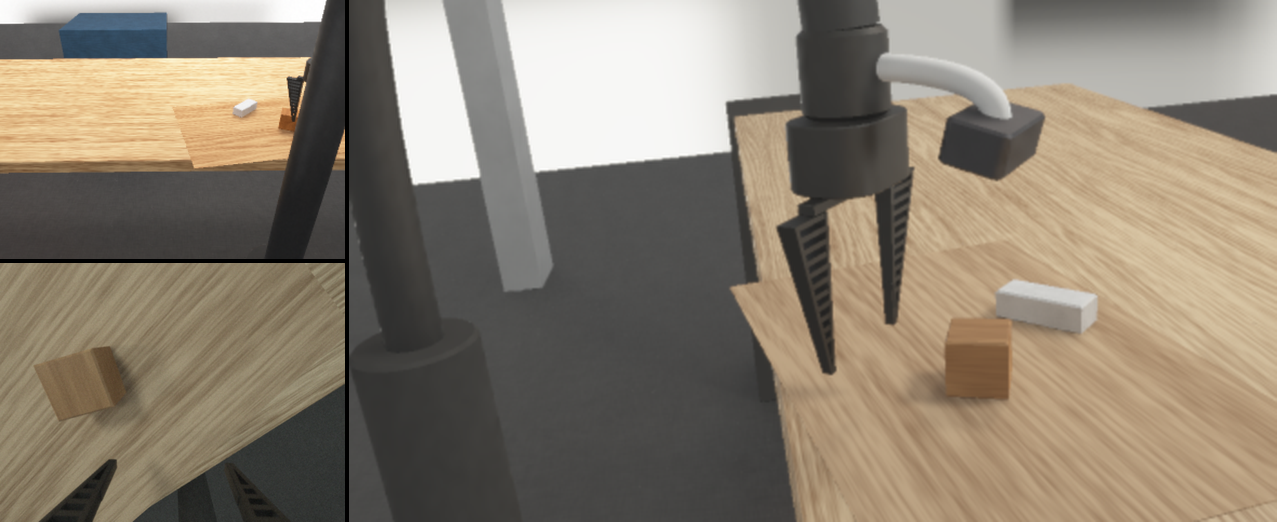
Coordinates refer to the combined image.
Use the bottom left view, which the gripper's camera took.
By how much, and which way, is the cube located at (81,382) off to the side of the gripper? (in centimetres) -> 5.4 centimetres left.
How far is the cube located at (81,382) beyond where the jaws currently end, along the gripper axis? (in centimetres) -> About 0.6 centimetres.
